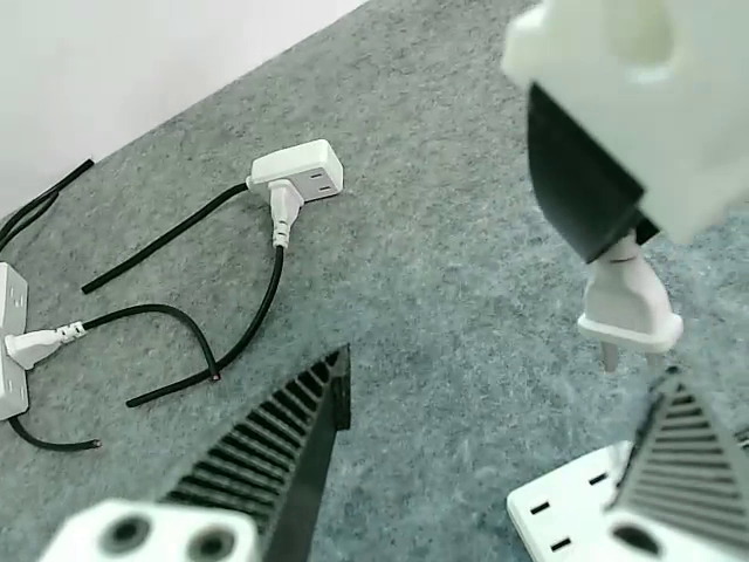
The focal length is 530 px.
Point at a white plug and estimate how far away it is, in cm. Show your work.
Pixel: (626, 314)
Edges: (584, 333), (661, 284)
Apparent size = sqrt((661 - 584)^2 + (333 - 284)^2) = 91 px
Physical size ≈ 2.2 cm
Distance from the camera = focal length * physical size / apparent size = 530 * 2.2 / 91 = 12.8 cm
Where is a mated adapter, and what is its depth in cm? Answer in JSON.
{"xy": [306, 175], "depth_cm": 29.6}
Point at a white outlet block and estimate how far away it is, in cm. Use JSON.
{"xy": [569, 515], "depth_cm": 17.1}
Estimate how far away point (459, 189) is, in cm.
28.3
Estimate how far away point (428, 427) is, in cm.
22.0
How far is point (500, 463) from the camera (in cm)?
20.4
